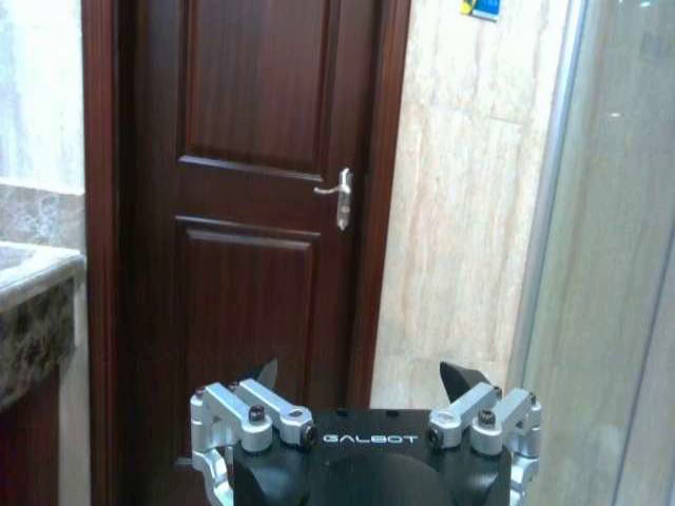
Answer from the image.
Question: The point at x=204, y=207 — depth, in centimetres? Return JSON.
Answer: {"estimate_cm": 107.6}

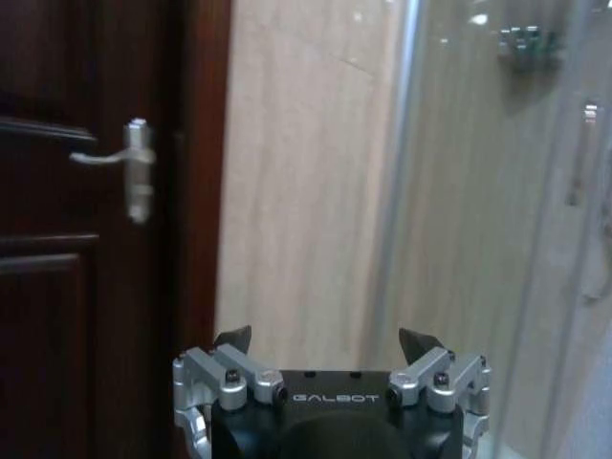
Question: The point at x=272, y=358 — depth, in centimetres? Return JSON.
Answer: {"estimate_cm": 78.9}

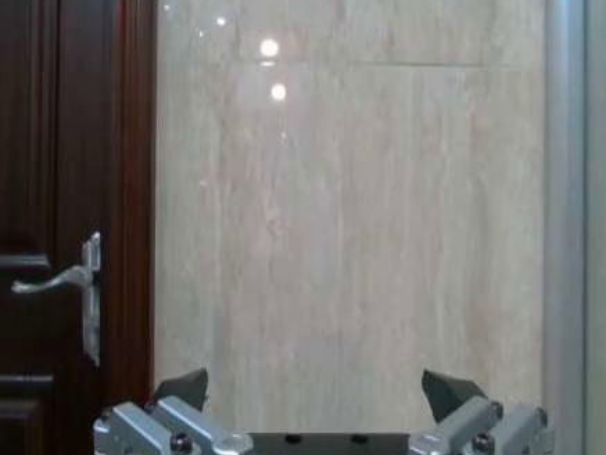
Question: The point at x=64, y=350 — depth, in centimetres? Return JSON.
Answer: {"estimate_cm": 69.0}

